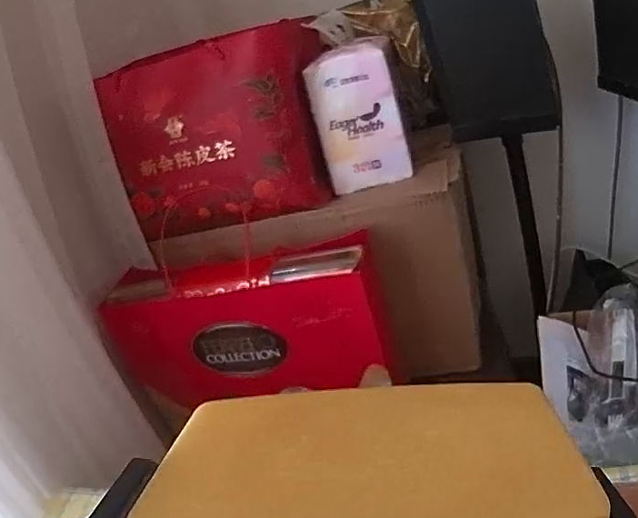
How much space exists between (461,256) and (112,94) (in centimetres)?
44.4

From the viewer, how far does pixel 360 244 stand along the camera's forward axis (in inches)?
22.84

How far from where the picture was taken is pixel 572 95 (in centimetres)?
81.1

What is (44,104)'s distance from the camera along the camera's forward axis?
0.570m

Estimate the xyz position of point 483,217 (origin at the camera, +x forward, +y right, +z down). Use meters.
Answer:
(0.901, 0.271, -0.071)

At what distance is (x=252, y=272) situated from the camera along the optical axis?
59.7 cm

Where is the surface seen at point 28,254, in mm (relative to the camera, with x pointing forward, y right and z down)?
(477, -273, -9)

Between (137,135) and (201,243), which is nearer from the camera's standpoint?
(137,135)

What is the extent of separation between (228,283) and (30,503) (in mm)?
309

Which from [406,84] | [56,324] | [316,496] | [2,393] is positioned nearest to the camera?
[316,496]

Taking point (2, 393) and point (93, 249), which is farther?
point (93, 249)

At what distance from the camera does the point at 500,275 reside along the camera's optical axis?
93.8cm

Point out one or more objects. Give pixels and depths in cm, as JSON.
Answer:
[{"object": "gold-lidded jar", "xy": [372, 510], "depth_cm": 8.3}]

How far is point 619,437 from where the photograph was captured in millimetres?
473

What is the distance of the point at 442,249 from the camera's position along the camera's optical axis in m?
0.622

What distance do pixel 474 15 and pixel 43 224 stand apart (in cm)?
49.8

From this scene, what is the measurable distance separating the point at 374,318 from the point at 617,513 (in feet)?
1.629

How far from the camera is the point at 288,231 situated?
0.632 meters
